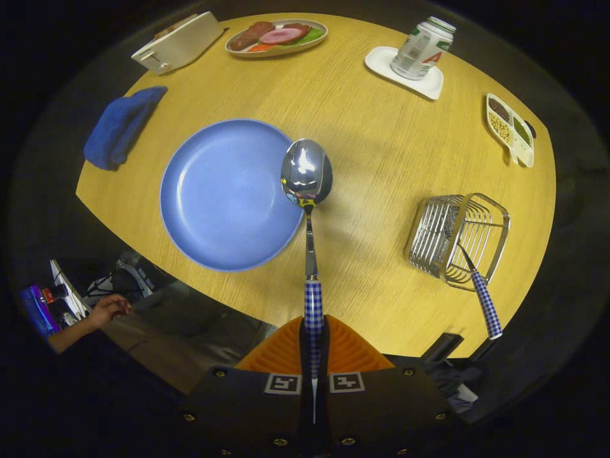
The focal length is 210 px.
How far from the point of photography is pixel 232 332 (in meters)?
0.40

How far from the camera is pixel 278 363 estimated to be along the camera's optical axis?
7.8 cm

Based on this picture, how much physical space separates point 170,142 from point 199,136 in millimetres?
92

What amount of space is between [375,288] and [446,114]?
33.2 cm

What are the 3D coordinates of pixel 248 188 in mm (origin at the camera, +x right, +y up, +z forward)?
(-70, 58, 249)

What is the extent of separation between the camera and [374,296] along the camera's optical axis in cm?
25.6

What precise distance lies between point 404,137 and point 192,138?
0.921 ft

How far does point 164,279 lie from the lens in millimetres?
719

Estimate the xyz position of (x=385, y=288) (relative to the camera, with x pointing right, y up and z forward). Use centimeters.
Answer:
(10.7, -9.1, 25.3)

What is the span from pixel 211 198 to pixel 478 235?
1.266 ft

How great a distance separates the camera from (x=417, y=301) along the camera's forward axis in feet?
0.82

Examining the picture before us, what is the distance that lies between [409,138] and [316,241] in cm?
20.7

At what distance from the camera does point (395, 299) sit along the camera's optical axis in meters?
0.25

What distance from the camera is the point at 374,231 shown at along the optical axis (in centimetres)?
24.9

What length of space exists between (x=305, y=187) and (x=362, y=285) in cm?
17.2

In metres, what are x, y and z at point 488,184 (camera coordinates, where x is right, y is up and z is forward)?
(0.288, 0.087, 0.227)

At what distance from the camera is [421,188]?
0.787 ft

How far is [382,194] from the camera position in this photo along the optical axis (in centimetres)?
24.4
